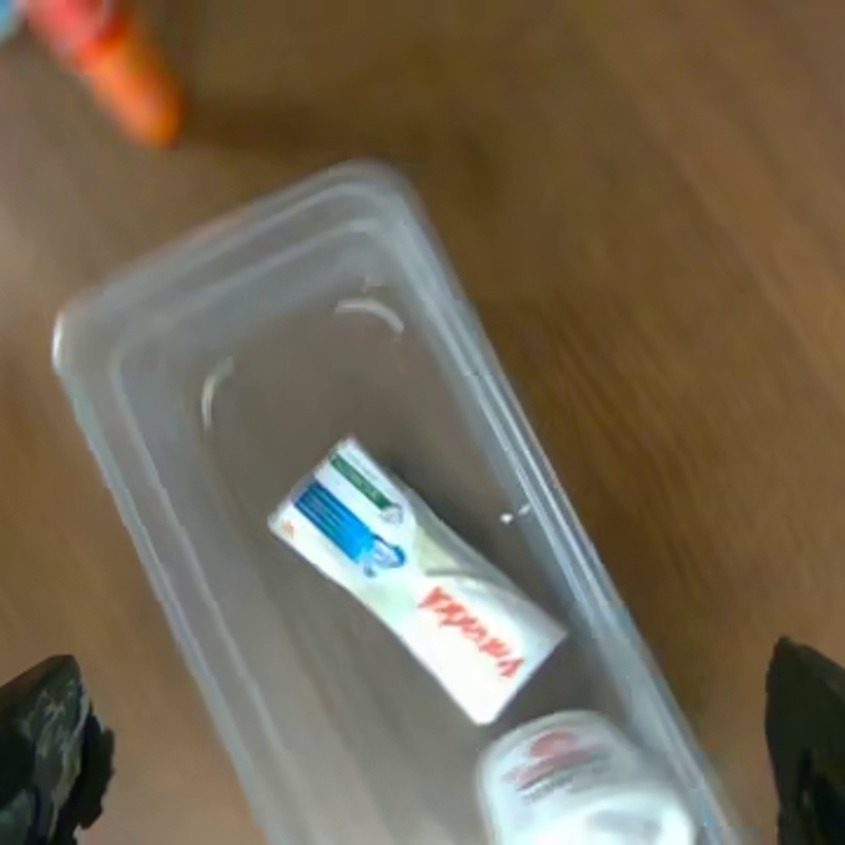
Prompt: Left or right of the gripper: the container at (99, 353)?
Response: Left

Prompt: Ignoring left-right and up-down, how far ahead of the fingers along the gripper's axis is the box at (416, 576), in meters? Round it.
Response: About 0.18 meters

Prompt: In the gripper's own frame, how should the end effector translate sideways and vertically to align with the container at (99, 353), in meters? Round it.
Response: Left by 0.14 meters, down by 0.05 meters

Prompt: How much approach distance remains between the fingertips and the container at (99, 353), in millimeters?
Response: About 259 millimeters

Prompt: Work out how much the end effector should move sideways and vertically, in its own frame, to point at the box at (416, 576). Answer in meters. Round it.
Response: Right by 0.01 meters, down by 0.11 meters

